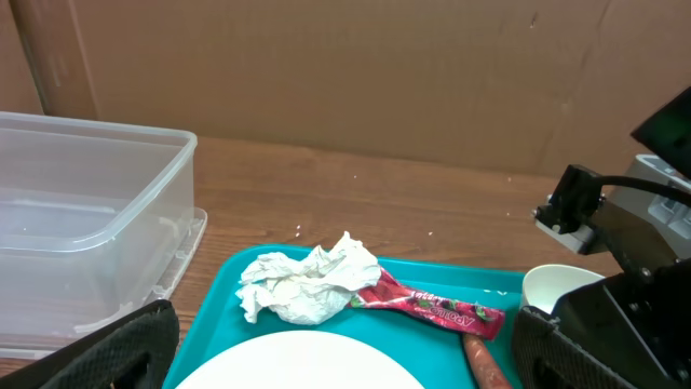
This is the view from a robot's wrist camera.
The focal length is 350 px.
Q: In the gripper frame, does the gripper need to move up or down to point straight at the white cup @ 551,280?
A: To aim directly at the white cup @ 551,280, the end effector must shift, in its own frame, down.
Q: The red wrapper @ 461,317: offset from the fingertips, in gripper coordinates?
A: Using the gripper's own axes, the move from the fingertips to the red wrapper @ 461,317 is 3.7in right, 5.6in down and 5.6in forward.
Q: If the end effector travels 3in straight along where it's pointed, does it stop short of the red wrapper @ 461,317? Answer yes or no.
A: Yes
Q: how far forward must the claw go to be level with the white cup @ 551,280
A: Measured along the approach axis, the fingertips are short of the white cup @ 551,280 by 7.1in.
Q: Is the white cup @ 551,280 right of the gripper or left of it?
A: The white cup @ 551,280 lies to the gripper's right.
